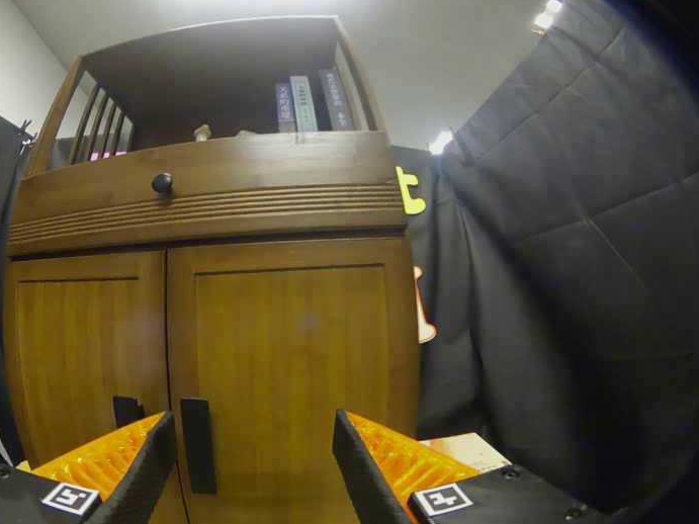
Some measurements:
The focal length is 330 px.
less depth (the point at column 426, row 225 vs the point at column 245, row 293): the point at column 245, row 293
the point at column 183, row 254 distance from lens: 0.327 meters
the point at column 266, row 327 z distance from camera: 0.326 meters
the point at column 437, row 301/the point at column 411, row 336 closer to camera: the point at column 411, row 336
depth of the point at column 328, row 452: 0.308 meters
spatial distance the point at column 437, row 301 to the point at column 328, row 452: 0.948 meters
